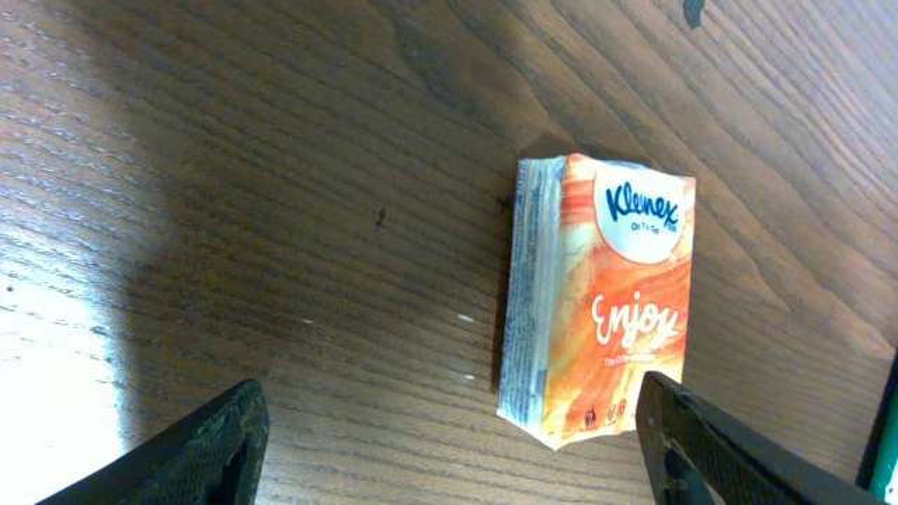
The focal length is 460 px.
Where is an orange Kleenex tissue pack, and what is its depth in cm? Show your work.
Position in the image: (597, 317)
Opposite edges: (587, 436), (609, 161)
Apparent size = √((609 - 587)² + (436 - 161)²) = 276 px
Real size ≈ 7.1 cm
Depth = focal length · real size / apparent size = 460 · 7.1 / 276 = 11.8 cm
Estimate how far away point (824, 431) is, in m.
0.23
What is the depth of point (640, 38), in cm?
15.6
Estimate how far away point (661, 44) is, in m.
0.16
